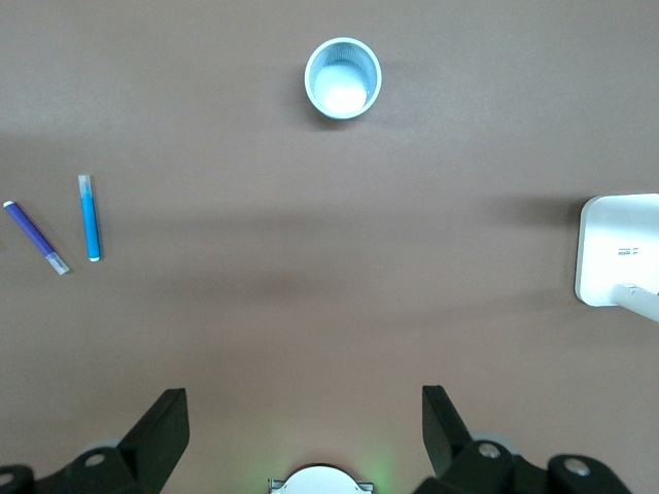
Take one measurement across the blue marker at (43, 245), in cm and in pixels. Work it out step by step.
True span ~ 13.2 cm
Edge pixels: (7, 202), (65, 272)
Apparent span = sqrt((65 - 7)**2 + (272 - 202)**2) = 91 px
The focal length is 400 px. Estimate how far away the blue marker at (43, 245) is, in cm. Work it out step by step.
Depth = focal length * true span / apparent span = 400 * 13.2 / 91 = 58.0 cm
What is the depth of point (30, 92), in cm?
56.9
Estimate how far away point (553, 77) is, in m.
0.546
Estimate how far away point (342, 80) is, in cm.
55.5
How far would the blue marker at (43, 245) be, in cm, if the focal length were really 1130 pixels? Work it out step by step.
Depth = focal length * true span / apparent span = 1130 * 13.2 / 91 = 163.9 cm
